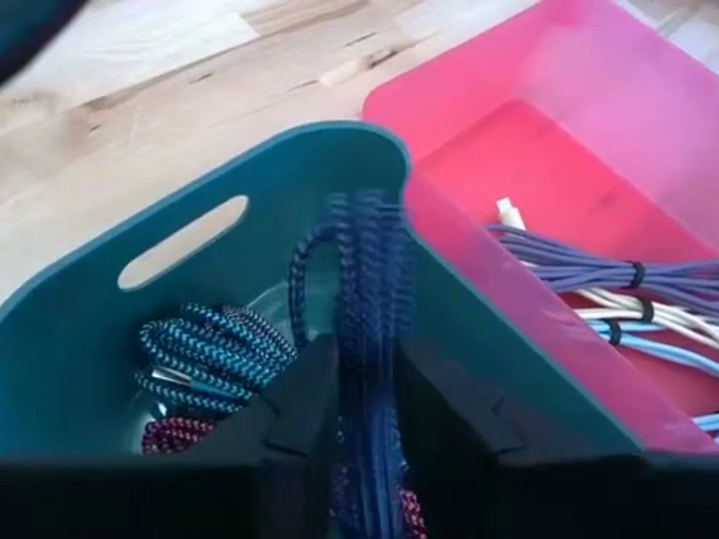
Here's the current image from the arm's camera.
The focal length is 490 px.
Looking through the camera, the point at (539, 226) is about 273 millimetres away.
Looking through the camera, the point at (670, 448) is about 158 millimetres away.
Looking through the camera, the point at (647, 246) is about 288 millimetres away.
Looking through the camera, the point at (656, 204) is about 308 millimetres away.
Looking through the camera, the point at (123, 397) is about 159 millimetres away.
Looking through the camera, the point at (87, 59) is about 249 millimetres away.
